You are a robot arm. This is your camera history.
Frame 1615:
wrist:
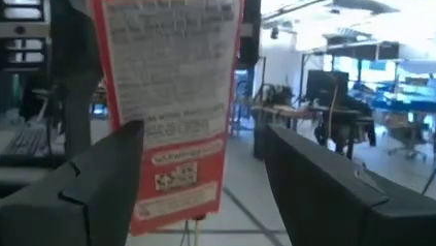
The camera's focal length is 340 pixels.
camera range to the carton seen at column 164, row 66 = 106 millimeters
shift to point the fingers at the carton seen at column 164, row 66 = 15 millimeters to the left and 22 millimeters up
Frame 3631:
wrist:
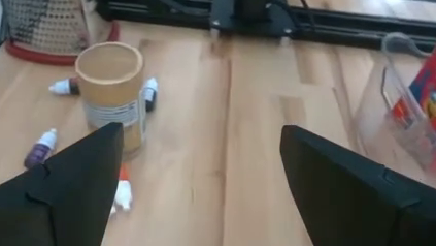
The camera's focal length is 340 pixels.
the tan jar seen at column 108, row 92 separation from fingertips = 185 millimeters
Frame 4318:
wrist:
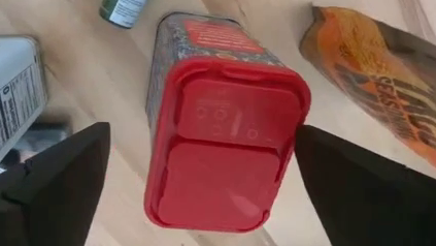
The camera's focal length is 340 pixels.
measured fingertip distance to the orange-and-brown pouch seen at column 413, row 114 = 65 millimeters
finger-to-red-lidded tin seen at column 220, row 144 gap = 5 millimeters
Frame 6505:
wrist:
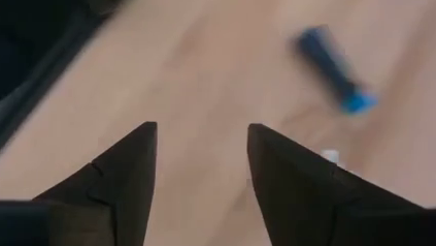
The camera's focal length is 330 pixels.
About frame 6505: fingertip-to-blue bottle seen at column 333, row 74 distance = 153 millimeters
